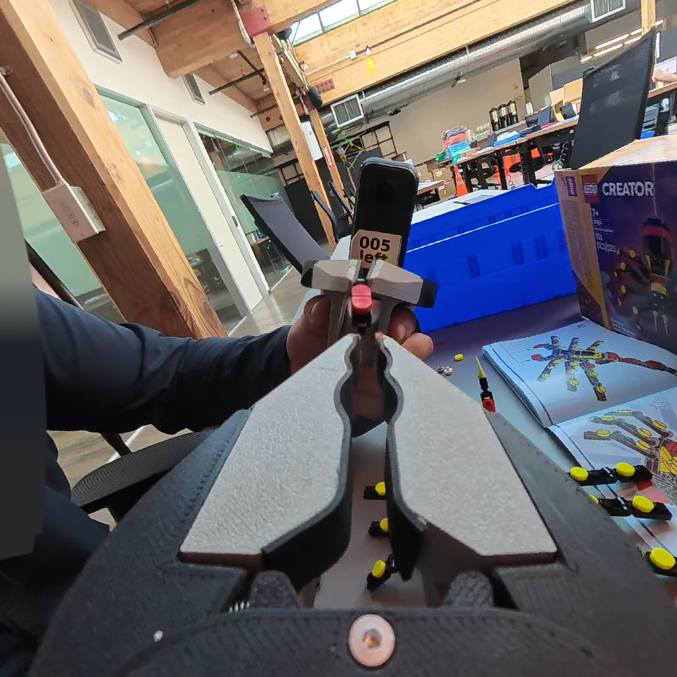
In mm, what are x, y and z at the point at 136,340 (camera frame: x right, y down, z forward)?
(-218, 7, 446)

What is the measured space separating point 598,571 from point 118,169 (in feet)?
4.13

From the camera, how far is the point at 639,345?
27.5 cm

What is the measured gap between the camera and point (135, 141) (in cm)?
431.0

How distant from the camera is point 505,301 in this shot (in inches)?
17.25

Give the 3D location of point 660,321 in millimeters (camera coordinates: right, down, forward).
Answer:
(223, -10, 251)

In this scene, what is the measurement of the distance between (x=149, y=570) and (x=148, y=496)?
0.02 m

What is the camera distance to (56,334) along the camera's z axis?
381 mm

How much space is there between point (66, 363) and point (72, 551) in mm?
167

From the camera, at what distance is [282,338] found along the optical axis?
35.2 cm

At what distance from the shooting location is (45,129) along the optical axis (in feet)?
3.26

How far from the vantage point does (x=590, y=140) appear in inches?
56.21

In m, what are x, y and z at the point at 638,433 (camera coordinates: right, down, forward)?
(0.175, 0.056, 0.205)

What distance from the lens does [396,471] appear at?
77mm

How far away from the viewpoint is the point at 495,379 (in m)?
0.33
